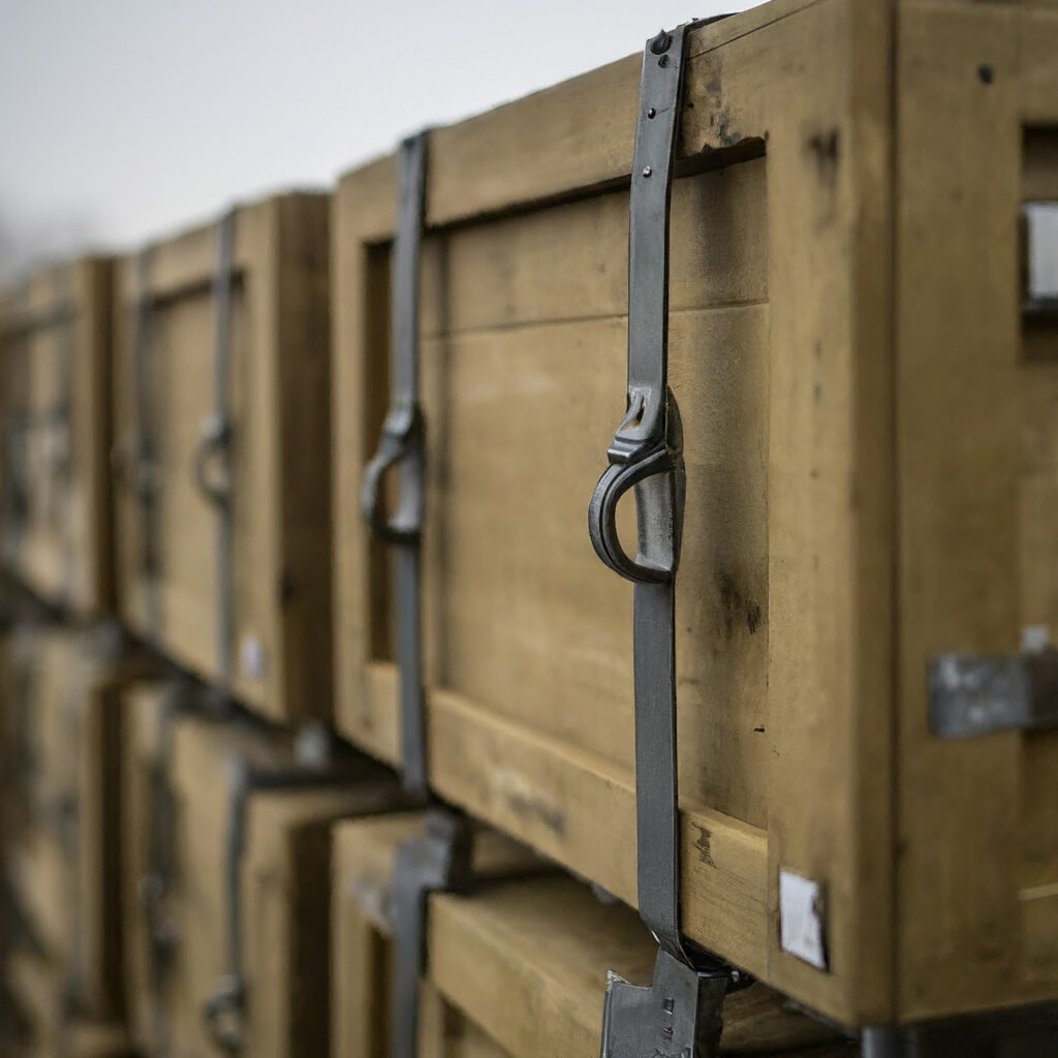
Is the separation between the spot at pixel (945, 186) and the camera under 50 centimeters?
nope
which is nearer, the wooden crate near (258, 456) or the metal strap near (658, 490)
The metal strap is closest.
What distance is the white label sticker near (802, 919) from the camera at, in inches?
Roughly 37.0 inches from the viewpoint.
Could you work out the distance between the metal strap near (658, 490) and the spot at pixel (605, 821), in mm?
Somewhere around 180 millimeters.
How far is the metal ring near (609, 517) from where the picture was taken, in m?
Around 0.996 meters.
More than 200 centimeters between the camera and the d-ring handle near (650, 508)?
nope
